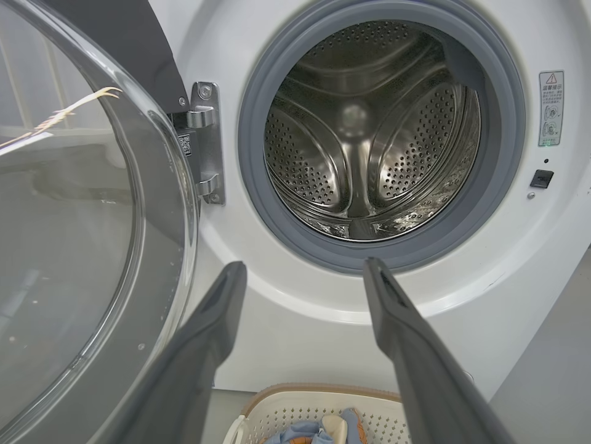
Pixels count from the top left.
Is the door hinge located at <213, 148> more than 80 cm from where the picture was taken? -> no
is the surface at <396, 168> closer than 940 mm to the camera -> yes
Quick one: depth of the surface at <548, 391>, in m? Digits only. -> 0.58
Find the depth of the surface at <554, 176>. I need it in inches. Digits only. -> 13
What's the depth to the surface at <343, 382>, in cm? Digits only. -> 51
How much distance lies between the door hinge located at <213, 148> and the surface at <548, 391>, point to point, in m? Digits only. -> 0.77
